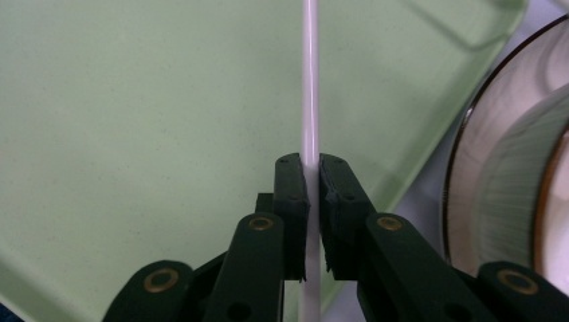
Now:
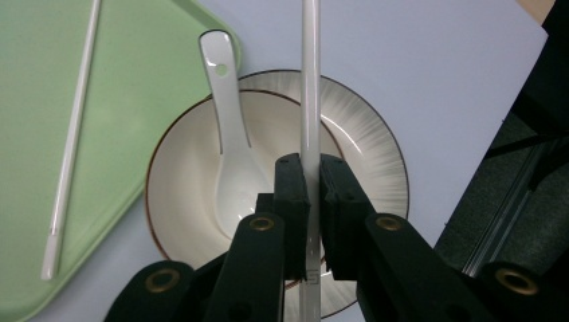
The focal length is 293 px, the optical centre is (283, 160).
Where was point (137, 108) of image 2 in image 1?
[352, 83]
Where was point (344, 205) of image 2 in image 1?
on the gripper
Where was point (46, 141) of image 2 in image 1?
[227, 144]
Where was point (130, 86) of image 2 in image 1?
[338, 49]
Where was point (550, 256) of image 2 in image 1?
out of view
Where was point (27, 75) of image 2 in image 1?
[194, 46]
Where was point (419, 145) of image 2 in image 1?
out of view
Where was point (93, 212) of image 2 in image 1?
hidden
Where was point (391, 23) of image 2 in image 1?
out of view
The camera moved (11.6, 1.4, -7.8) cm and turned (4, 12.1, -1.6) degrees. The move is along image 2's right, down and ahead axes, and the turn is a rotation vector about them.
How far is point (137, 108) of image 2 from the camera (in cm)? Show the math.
Match in image 1: (352, 83)
Lens distortion: small
Without the rotation = (352, 83) rotated by (-4, -12.1, 1.6) degrees = (290, 107)
Parallax in x = 290 - 137 = 153 px
Pixels from centre = 290 - 283 = 7 px
Depth = (focal length * move right - pixels from centre * move ahead) / parallax = (293 * 11.6 - 7 * (-7.8)) / 153 = (3398.8 - (-54.6)) / 153 = 3453.4 / 153 = 22.6 cm
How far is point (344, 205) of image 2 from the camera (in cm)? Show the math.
Match in image 1: it moves with the camera, so can't triangulate
Depth by eye ~ 7.3 cm
